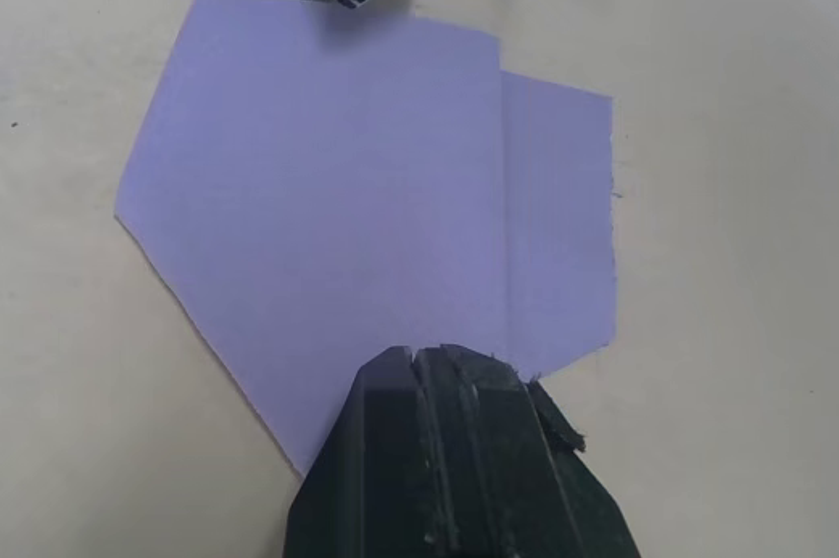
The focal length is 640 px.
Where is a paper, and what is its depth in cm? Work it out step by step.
Pixel: (329, 216)
Opposite edges: (116, 206), (612, 284)
Apparent span = sqrt((612 - 116)^2 + (284 - 206)^2) = 502 px
Physical span ≈ 8.3 cm
Distance from the camera = focal length * physical span / apparent span = 640 * 8.3 / 502 = 10.6 cm
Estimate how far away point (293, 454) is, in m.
0.087
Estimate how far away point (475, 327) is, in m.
0.100
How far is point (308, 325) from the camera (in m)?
0.095
